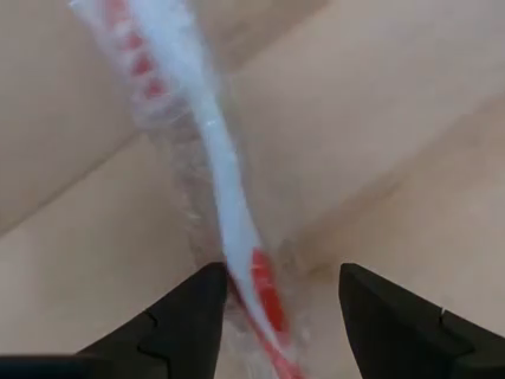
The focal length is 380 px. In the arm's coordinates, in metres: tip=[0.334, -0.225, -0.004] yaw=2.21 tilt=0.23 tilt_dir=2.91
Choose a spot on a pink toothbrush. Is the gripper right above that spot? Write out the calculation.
Pink toothbrush: at (224, 201)
Where the gripper would land: (280, 278)
Gap right in the image ≈ -0.016 m
Gap up in the image ≈ 0.023 m
Image right, in the arm's axes = (cos(yaw), sin(yaw)) = (cos(2.21), sin(2.21)) = (-0.597, 0.803)
Image up, in the arm's axes = (-sin(yaw), cos(yaw)) = (-0.803, -0.597)
Move = gap right × image right + gap up × image up = -0.016 × (-0.597, 0.803) + 0.023 × (-0.803, -0.597) = (-0.009, -0.027) m
Goal = tip + move = (0.334, -0.225) + (-0.009, -0.027) = (0.325, -0.252) m
Length of the move = √((-0.009)² + (-0.027)²) = 0.028 m
Lined up (within 0.02 m)? 0.028 ≥ 0.02, so no
